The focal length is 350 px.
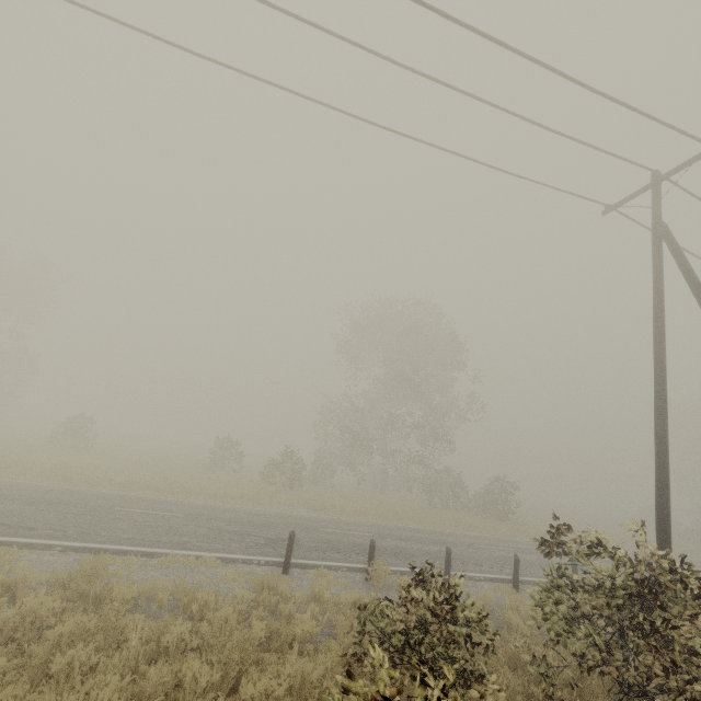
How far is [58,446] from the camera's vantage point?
25.6 m

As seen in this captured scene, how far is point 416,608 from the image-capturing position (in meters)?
4.71

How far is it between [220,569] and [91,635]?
159 inches

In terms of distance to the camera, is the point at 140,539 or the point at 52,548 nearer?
the point at 52,548

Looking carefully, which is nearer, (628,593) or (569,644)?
(628,593)

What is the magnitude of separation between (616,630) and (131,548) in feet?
34.3

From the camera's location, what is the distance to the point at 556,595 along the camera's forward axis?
18.4ft

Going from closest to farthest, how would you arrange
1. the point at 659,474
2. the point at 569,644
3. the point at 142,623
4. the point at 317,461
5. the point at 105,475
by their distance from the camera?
the point at 142,623
the point at 569,644
the point at 659,474
the point at 105,475
the point at 317,461

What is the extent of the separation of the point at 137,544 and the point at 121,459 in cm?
2119

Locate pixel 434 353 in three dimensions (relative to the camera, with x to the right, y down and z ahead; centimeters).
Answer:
(744, 24, 3112)

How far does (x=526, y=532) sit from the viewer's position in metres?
24.1

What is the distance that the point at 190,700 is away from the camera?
4.54 meters

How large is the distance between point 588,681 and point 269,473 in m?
21.1

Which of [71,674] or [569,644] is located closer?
[71,674]

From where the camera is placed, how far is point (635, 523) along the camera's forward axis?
596 centimetres

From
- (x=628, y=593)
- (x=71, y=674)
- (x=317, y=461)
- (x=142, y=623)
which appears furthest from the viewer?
(x=317, y=461)

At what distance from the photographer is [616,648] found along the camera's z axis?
5367 millimetres

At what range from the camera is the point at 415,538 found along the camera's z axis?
15.5 meters

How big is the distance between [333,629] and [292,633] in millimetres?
1345

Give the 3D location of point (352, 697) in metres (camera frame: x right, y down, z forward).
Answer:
(0.01, 2.34, 2.36)

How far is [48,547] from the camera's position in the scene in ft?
27.8

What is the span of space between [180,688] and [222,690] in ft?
2.54

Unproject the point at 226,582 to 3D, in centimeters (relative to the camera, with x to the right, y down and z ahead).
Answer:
(-296, 551, 834)
